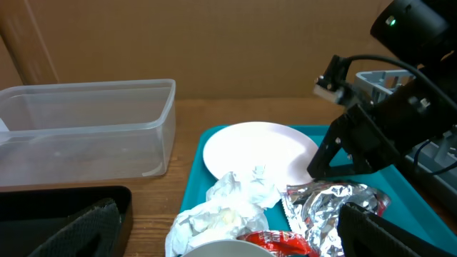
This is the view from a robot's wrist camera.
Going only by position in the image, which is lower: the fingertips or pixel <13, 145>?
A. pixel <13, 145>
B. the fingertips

B

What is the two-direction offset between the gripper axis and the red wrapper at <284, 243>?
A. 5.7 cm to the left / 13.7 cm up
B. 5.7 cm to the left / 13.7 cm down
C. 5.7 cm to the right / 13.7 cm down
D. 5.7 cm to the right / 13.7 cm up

C

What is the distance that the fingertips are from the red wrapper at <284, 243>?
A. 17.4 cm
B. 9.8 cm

A

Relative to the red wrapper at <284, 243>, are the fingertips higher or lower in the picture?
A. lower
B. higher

B

